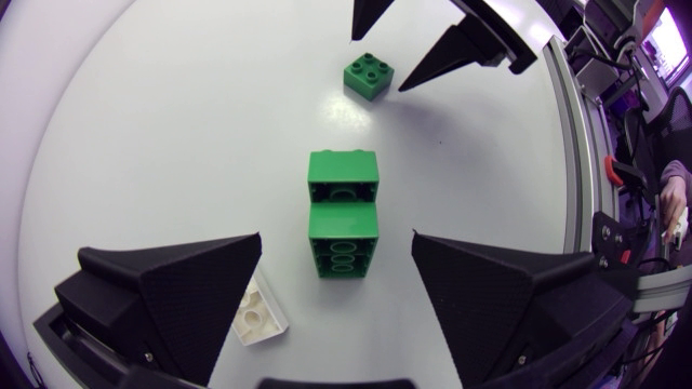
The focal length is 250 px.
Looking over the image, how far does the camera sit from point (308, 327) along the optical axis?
148mm

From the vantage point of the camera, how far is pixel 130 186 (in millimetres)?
182

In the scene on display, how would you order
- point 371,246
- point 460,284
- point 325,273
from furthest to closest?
point 325,273
point 371,246
point 460,284

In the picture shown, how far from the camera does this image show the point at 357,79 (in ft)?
0.625

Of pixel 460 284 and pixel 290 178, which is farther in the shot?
pixel 290 178

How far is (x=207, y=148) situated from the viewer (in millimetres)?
191

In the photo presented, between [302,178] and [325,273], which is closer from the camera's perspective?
[325,273]

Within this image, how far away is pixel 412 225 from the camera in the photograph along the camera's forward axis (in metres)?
0.170

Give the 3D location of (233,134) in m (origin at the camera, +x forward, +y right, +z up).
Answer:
(0.195, -0.086, 0.035)

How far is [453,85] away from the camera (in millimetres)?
209

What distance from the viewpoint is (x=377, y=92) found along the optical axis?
0.200 metres

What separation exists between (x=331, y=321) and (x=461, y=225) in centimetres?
11.9

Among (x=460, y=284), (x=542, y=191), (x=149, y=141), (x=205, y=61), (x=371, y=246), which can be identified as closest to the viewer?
(x=460, y=284)

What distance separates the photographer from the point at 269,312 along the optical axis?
0.134 meters

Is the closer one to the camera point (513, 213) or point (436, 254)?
point (436, 254)

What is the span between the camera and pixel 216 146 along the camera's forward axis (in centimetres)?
19.2

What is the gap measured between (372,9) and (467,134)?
0.444 feet

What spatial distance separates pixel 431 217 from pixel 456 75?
15.0cm

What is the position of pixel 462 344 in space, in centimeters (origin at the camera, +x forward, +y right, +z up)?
(6.3, 4.5, -6.0)

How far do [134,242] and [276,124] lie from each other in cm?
17.4

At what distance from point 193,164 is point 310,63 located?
5.63 inches

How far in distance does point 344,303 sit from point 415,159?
4.72 inches

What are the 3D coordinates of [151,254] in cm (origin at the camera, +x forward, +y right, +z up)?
(5.1, -5.0, -2.2)
